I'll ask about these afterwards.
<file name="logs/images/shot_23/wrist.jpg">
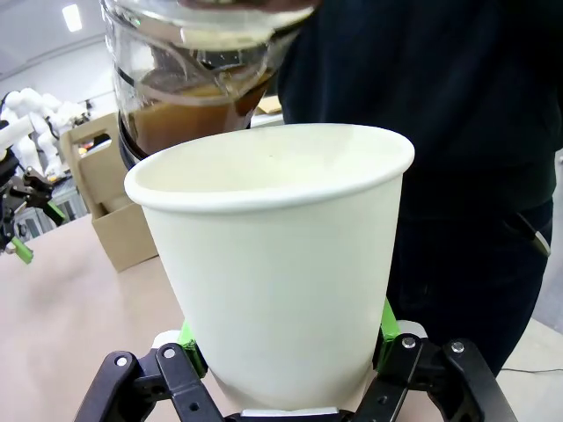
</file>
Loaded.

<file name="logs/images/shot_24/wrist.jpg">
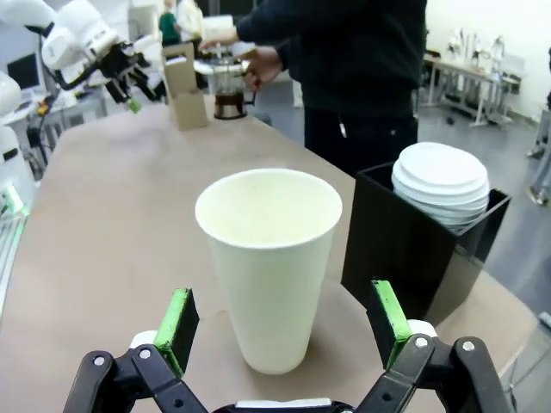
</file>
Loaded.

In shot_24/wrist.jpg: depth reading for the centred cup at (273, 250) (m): 0.16
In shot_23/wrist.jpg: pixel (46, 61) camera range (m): 3.88
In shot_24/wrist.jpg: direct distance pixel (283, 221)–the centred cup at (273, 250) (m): 0.08
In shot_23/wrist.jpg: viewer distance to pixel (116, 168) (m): 0.47
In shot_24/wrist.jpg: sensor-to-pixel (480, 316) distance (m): 0.29
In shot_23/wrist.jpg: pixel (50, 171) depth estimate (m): 2.21
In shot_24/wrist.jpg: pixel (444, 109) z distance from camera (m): 4.25
